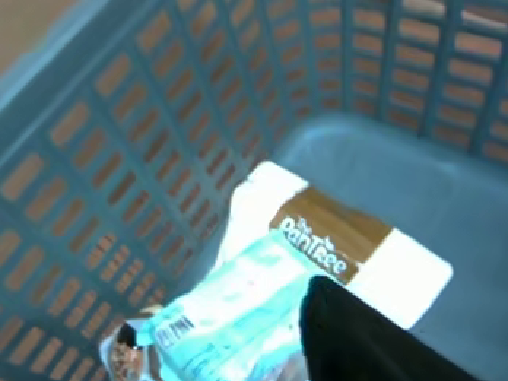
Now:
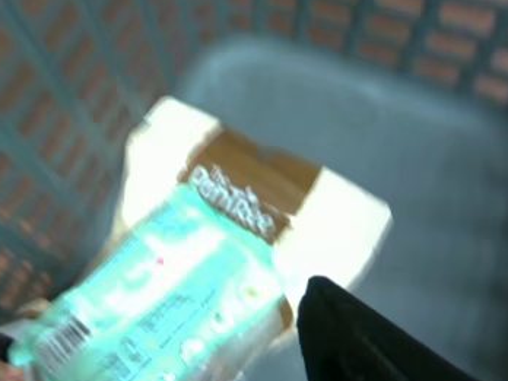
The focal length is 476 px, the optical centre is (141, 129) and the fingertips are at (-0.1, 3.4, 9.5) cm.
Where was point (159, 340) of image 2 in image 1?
[246, 337]
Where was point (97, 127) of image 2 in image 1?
[210, 180]
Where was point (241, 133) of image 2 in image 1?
[326, 194]
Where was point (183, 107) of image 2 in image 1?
[279, 169]
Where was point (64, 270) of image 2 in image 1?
[178, 285]
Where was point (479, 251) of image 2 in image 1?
out of view
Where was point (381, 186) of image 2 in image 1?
[449, 249]
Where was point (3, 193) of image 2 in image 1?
[142, 220]
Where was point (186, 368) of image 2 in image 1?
[263, 359]
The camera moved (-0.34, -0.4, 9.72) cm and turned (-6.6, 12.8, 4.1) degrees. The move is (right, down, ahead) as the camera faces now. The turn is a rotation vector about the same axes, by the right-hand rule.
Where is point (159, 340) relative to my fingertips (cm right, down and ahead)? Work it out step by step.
Match in image 1: (246, 337)
Lens distortion: small
Without the rotation = (246, 337) rotated by (6.6, -12.8, -4.1) degrees = (148, 266)
Shift in y = 266 - 340 = -74 px
Pixels from centre = 266 - 129 = 137 px
Depth = (focal length * move down - pixels from centre * move ahead) / shift = (476 * (-0.4) - 137 * 9.72) / (-74) = (-190.4 - 1331.64) / (-74) = -1522.04 / (-74) = 20.6 cm
Right of the camera = (x - centre x) * depth / focal length = (159 - 141) * 20.6 / 476 = 0.8 cm
Down from the camera = (y - centre y) * depth / focal length = (340 - 129) * 20.6 / 476 = 9.1 cm
Offset = (right, down, depth) - fingertips = (0.8, 9.1, 20.6) - (-0.1, 3.4, 9.5) = (0.9, 5.7, 11.1) cm
If I closed now, would that point be between the fingertips? no
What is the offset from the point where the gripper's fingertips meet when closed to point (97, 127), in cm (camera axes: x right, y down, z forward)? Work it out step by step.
Match in image 1: (210, 180)
Lens distortion: small
Without the rotation = (210, 180) rotated by (6.6, -12.8, -4.1) degrees = (104, 123)
Shift in x = 104 - 97 = 7 px, too small to triangulate
Depth by eye ~ 27.3 cm
Right of the camera = (x - centre x) * depth / focal length = (97 - 141) * 27.3 / 476 = -2.5 cm
Down from the camera = (y - centre y) * depth / focal length = (127 - 129) * 27.3 / 476 = -0.1 cm
Offset = (right, down, depth) - fingertips = (-2.5, -0.1, 27.3) - (-0.1, 3.4, 9.5) = (-2.4, -3.5, 17.8) cm
If I closed now, would that point be between the fingertips? no
